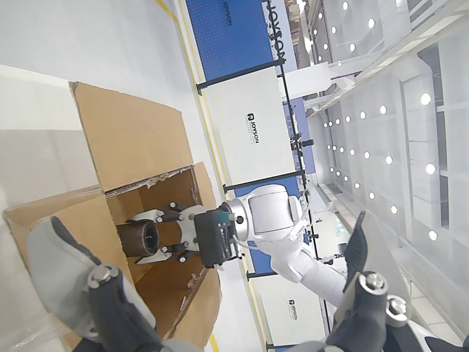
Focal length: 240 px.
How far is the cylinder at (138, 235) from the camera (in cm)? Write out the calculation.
Actual size ~ 5.8 cm
Endpoints: (134, 220), (144, 257)
Size in the image = sqrt((144 - 134)**2 + (257 - 220)**2) = 38 px
Depth = focal length * actual size / size in the image = 240 * 5.8 / 38 = 36.6 cm
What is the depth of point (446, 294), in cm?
477.2
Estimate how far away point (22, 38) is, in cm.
92.8
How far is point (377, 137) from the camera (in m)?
6.37
